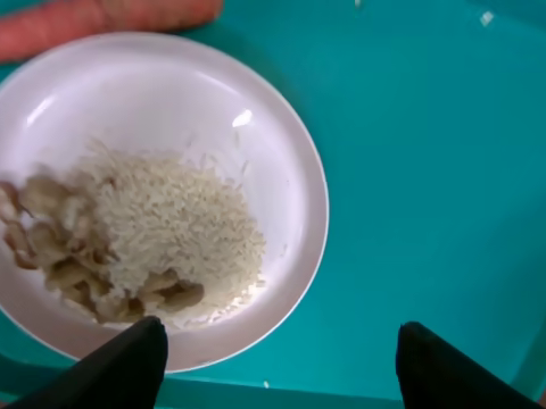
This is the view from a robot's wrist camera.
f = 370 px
When the plate at (x=146, y=84) and the teal tray at (x=464, y=170) are compared, the object closer to the robot's fingertips is the plate.
Horizontally, the gripper falls on this side of the carrot at (x=43, y=27) in the photo: right
Pushing the carrot at (x=43, y=27) to the teal tray at (x=464, y=170) moves it, in depth from the camera, farther
Vertical direction of the carrot at (x=43, y=27) from the teal tray at (x=464, y=170) in the frame: up
